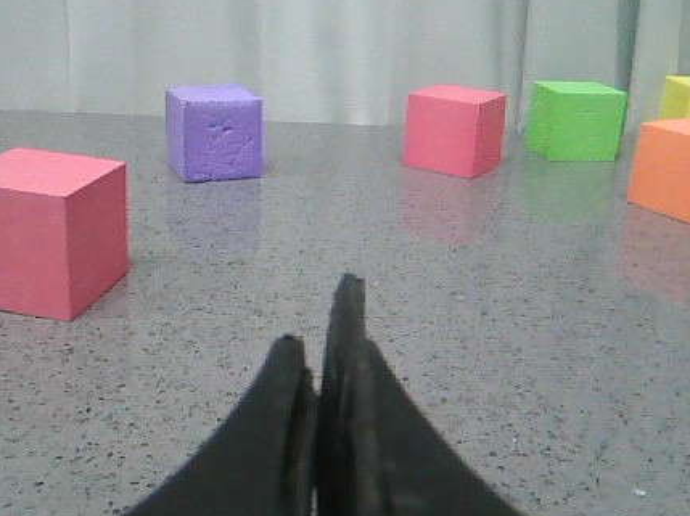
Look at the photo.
> what's the gap in depth from the spot at pixel (65, 221) to the spot at pixel (599, 150)
(Unit: mm) Leave out the unit.
337
> How far does the spot at pixel (478, 505) lie from the point of view of this shot, in mm? Leave out the unit.
76
> Between the spot at pixel (478, 505) and the spot at pixel (65, 221), how far is it, in mm? Leave out the unit.
297
> What distance separates the spot at pixel (145, 7) from the camera, in mm? Leave out the unit.
718
> Say whether the spot at pixel (560, 79) is located less than 600 mm from the camera that shot this.
Nope
